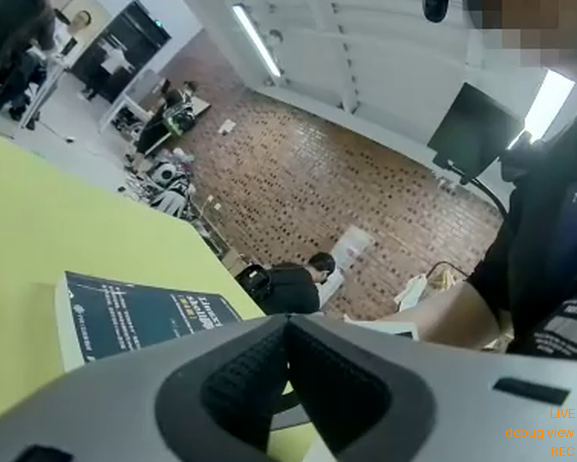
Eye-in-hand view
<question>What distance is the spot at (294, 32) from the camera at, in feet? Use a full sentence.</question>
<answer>Measured from the camera, the spot at (294, 32) is 7.3 ft away.</answer>
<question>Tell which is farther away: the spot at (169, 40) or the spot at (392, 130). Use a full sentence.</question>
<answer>Of the two, the spot at (169, 40) and the spot at (392, 130), the farther is the spot at (169, 40).</answer>
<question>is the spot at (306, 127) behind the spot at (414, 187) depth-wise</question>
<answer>Yes.</answer>
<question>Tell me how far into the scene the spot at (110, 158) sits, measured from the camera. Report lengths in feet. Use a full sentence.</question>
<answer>Along the camera's viewing axis, the spot at (110, 158) is 8.4 ft out.</answer>
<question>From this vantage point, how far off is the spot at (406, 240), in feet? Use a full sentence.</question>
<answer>The spot at (406, 240) lies at roughly 7.7 ft from the camera.</answer>
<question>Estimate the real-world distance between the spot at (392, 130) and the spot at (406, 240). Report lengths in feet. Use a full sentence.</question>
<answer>The vector from the spot at (392, 130) to the spot at (406, 240) has a length of 5.0 ft.</answer>
